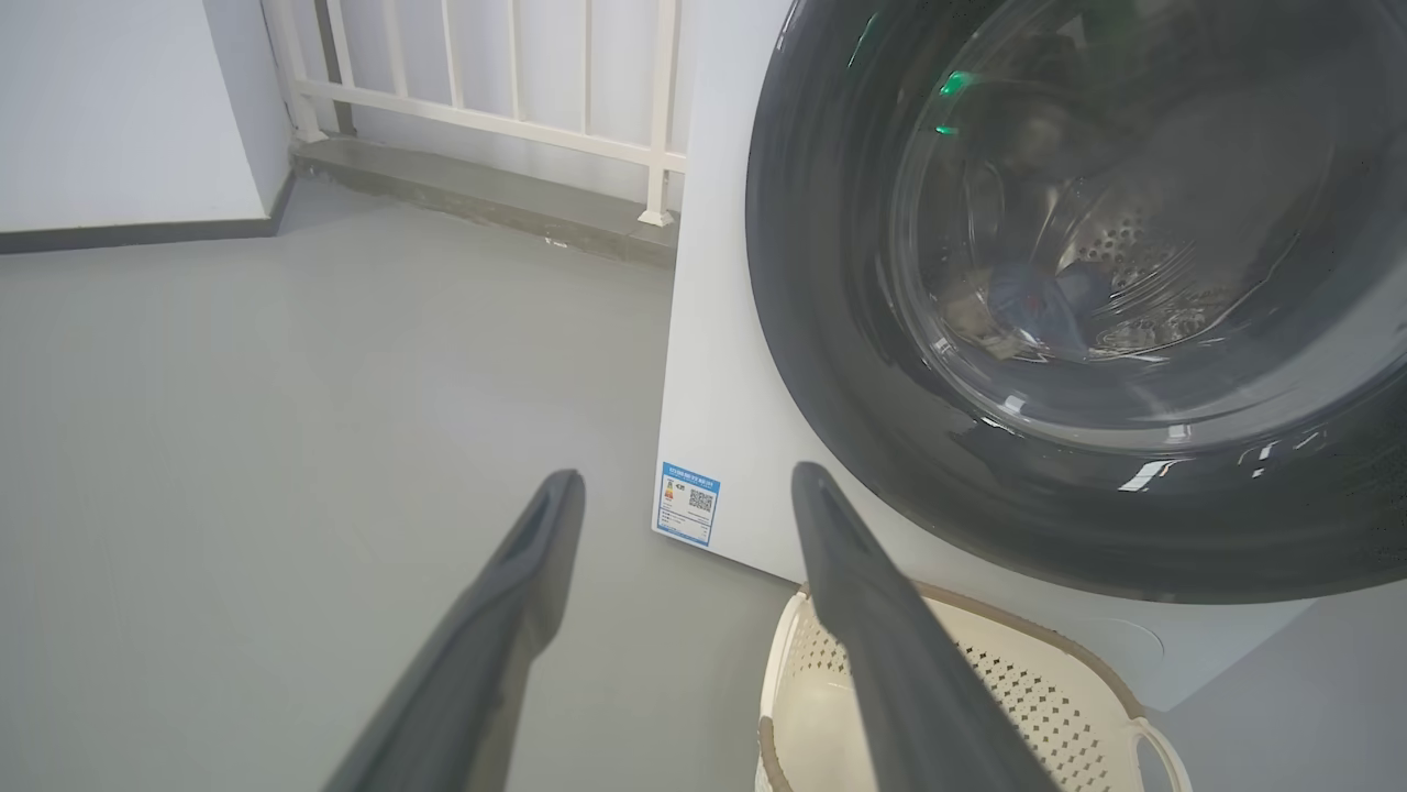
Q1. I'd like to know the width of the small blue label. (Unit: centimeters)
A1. 6.6 cm.

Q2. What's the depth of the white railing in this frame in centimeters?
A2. 114.3 cm.

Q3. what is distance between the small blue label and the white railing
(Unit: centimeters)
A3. 98.0 cm.

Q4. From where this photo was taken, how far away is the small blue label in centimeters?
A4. 57.8 cm.

